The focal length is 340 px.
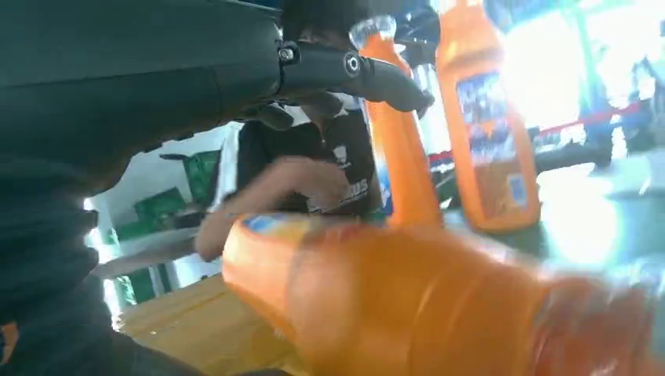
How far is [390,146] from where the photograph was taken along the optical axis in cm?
44.7

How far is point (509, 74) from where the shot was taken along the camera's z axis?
1.224ft

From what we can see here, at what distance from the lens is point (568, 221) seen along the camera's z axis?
36.0cm

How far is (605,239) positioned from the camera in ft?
0.911

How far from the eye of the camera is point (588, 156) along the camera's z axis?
2.508 feet

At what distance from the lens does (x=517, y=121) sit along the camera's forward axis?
374mm
